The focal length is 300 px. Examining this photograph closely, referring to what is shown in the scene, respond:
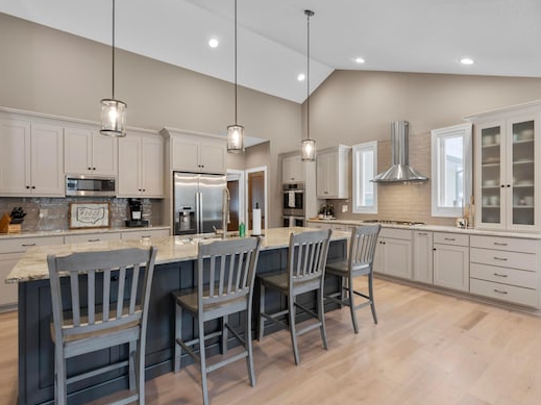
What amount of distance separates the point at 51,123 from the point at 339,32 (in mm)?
4007

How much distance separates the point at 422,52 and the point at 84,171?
485 centimetres

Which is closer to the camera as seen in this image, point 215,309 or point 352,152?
point 215,309

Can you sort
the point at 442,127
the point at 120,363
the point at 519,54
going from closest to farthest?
the point at 120,363, the point at 519,54, the point at 442,127

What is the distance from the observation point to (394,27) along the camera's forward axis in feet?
11.1

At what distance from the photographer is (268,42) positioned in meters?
5.06

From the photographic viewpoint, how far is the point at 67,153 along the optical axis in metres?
4.10

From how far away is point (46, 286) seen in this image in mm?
1864

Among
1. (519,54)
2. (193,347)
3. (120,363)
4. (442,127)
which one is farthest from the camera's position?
(442,127)

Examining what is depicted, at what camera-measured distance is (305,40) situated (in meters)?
4.54

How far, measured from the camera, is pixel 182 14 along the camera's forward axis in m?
4.28

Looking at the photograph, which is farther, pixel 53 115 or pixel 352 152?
pixel 352 152

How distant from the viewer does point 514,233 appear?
11.4 feet

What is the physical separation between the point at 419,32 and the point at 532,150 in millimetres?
1926

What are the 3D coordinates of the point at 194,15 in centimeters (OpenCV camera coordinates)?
(-110, -271, 432)

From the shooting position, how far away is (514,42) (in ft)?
9.78

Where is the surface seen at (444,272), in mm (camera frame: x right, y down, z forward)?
(2381, 952, 4024)

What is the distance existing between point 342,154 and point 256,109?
2034mm

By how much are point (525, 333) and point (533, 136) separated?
87.1 inches

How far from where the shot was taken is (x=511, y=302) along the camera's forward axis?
3476 mm

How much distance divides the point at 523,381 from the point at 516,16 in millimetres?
2976

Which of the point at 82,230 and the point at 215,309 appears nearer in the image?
the point at 215,309

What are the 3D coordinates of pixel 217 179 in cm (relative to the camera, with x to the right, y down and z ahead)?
(-92, -40, 518)
